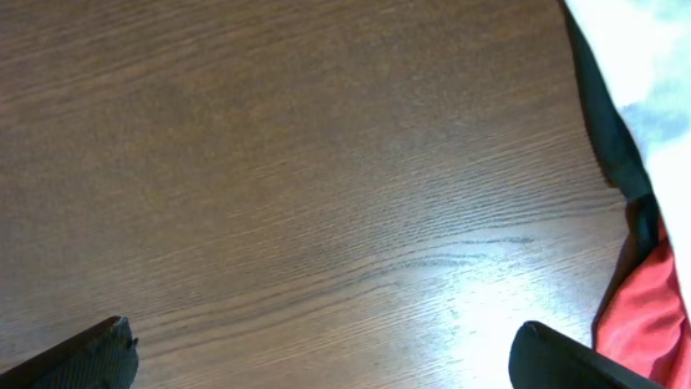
Does the TCP fall short of the white cloth near (675, 70) after 10 cm along its heading?
(A) Yes
(B) No
Answer: A
Where do I need to move, side to side and up and down, to be pointing at the white cloth near (675, 70)?
(A) 20.1 cm to the left, 3.9 cm up
(B) 20.1 cm to the right, 3.9 cm down
(C) 20.1 cm to the left, 3.9 cm down
(D) 20.1 cm to the right, 3.9 cm up
Answer: D
